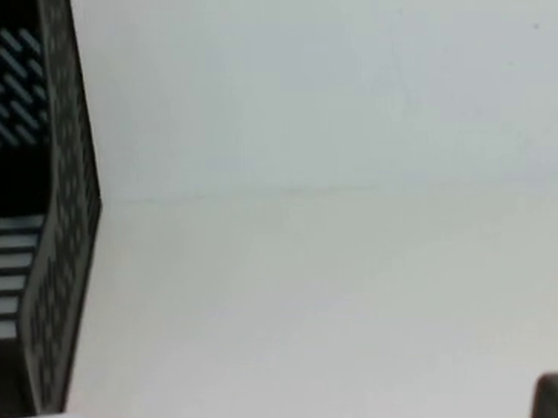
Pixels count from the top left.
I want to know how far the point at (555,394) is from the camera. About 0.112 m from the camera.
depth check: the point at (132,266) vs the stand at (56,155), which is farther The point at (132,266) is further.
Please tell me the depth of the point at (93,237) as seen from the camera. Maybe 0.614 m.
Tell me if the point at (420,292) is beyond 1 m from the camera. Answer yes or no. no
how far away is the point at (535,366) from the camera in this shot Looks like 0.516 m.
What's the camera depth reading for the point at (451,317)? About 0.550 m from the camera.
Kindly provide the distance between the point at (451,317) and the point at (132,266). About 0.199 m apart.
